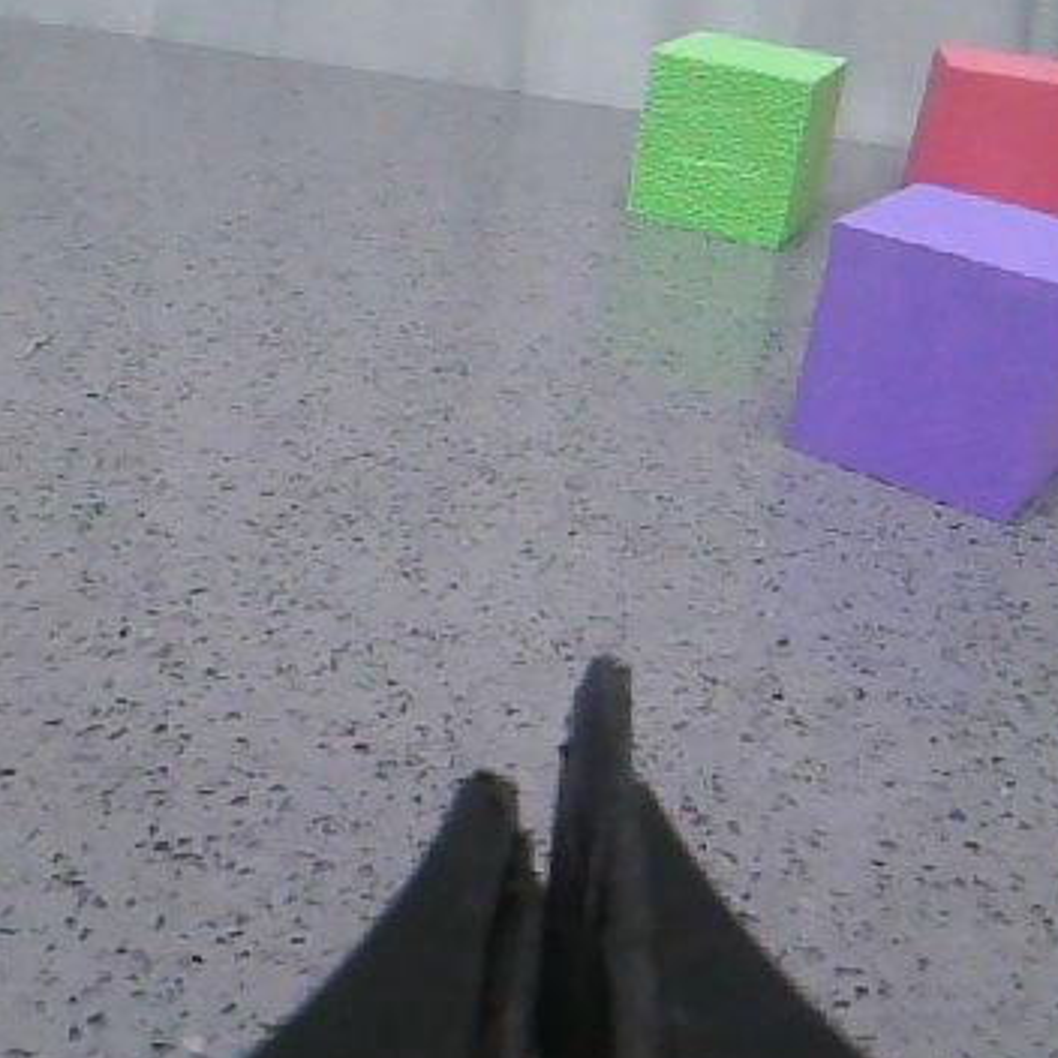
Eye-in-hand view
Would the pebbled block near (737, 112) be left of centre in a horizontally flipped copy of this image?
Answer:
Yes
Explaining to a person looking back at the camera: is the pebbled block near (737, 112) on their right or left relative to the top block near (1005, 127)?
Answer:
Right
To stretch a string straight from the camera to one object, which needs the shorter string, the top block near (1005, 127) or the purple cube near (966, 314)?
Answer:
The purple cube
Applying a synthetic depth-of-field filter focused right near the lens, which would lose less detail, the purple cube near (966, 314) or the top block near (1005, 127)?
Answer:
The purple cube
